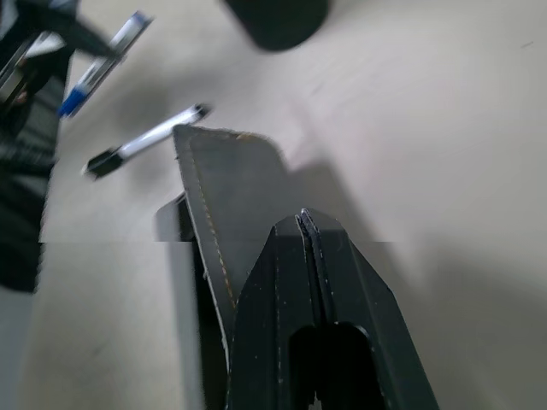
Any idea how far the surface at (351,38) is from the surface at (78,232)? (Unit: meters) ~0.233 meters
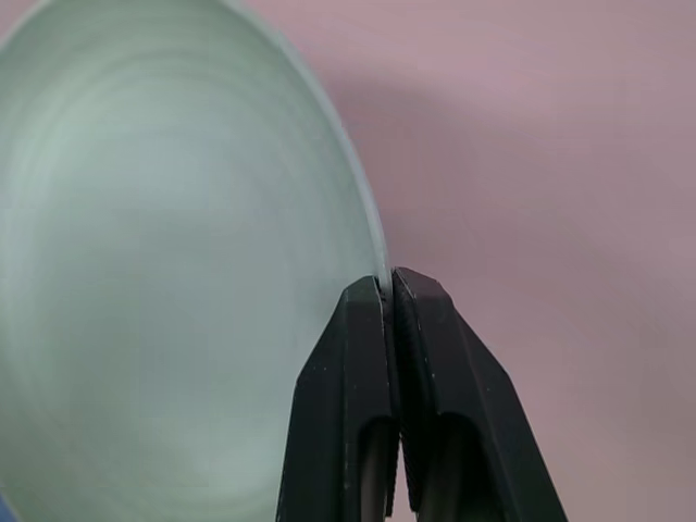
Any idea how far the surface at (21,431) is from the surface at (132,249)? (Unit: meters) ~0.090 meters
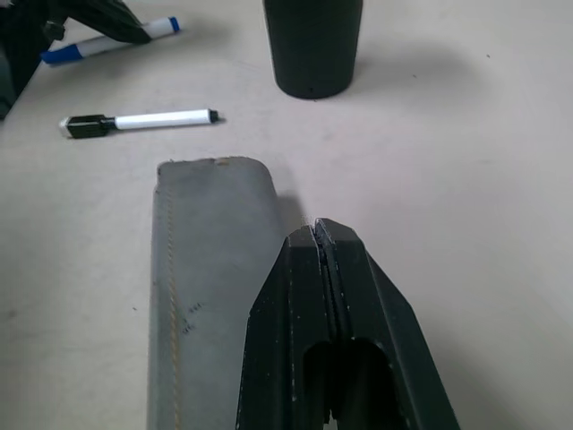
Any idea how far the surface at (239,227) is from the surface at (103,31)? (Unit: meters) ~0.282 meters
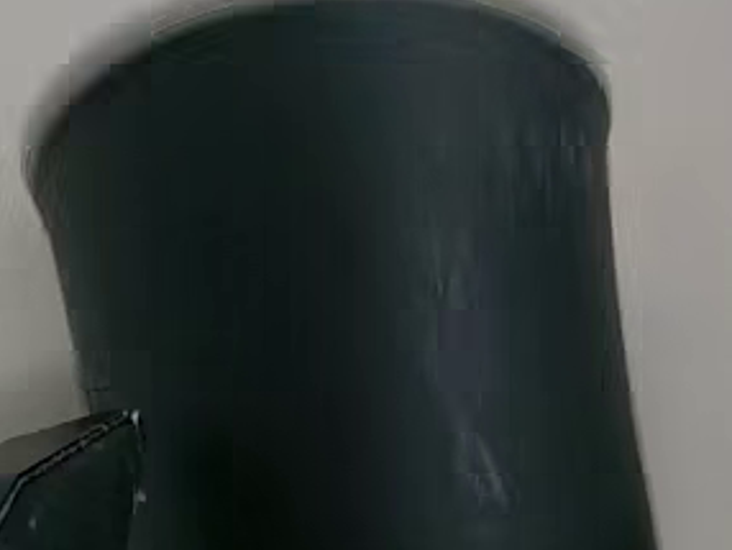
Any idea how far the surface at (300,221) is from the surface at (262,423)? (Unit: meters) ~0.020 meters
